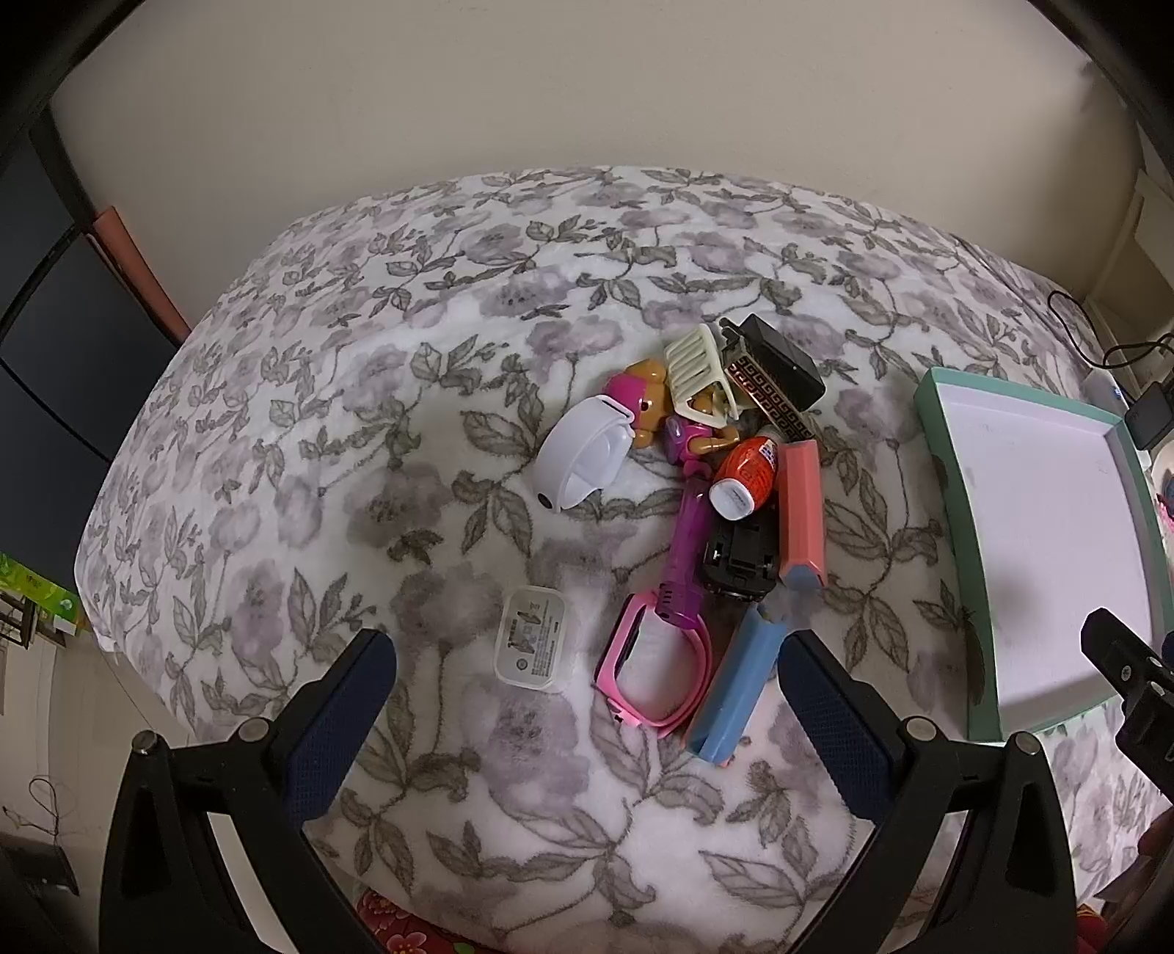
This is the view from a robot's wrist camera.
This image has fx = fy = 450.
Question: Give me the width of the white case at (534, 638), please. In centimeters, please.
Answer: It measures about 2.7 centimeters.

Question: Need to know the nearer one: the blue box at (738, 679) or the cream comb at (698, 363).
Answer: The blue box is nearer the lens.

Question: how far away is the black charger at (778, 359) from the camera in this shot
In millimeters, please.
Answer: 215 millimeters from the camera.

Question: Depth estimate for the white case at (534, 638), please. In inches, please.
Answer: Roughly 6.8 inches from the viewpoint.

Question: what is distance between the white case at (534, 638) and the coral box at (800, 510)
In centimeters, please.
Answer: It's about 12.8 centimeters.

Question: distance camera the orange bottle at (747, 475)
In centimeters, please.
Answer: Depth: 19.3 centimeters.

